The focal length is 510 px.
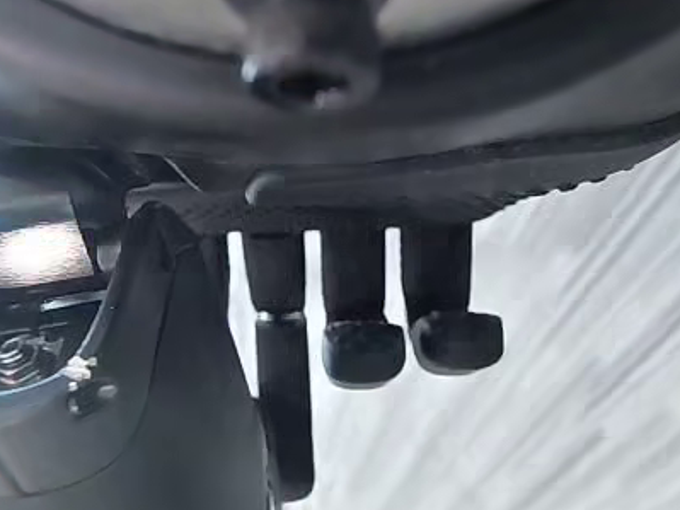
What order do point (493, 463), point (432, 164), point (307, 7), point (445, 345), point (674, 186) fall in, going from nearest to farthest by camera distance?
1. point (307, 7)
2. point (432, 164)
3. point (445, 345)
4. point (674, 186)
5. point (493, 463)

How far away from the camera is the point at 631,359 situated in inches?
24.03

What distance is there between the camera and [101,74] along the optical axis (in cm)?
4.5

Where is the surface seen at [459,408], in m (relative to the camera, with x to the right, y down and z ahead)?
(0.180, 0.235, 0.796)

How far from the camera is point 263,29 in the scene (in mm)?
45

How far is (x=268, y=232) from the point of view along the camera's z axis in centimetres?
11.1

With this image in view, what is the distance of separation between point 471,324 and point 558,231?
1.803 feet

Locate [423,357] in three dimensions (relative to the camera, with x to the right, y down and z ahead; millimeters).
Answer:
(23, 28, 143)

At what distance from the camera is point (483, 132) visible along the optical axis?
5.8 centimetres

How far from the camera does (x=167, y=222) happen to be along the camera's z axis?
0.059 meters

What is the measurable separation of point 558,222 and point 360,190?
0.622m

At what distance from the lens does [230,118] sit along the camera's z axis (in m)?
0.050

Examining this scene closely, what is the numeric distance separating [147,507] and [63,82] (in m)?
0.042

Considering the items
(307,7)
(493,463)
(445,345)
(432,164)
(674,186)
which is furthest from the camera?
(493,463)

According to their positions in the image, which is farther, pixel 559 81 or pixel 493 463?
pixel 493 463

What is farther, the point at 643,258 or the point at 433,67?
the point at 643,258

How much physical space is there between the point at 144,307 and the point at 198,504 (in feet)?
0.080

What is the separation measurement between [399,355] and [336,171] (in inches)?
3.51

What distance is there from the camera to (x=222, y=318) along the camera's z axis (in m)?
0.068

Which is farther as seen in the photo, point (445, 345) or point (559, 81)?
point (445, 345)

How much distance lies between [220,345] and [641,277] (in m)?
0.618

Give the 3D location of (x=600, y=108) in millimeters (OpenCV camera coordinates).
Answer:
(27, -15, 60)

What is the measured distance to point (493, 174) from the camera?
7.0 centimetres
